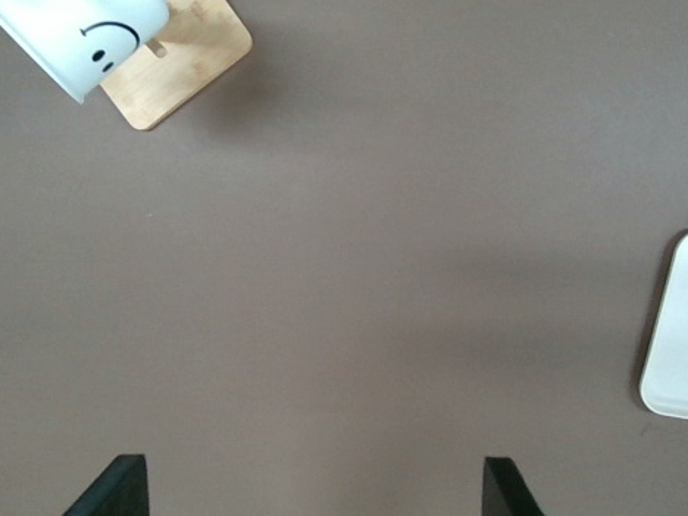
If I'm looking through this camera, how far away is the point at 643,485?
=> 66.9cm
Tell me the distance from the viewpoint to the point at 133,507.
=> 14.1cm
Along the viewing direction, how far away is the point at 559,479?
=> 67.0cm
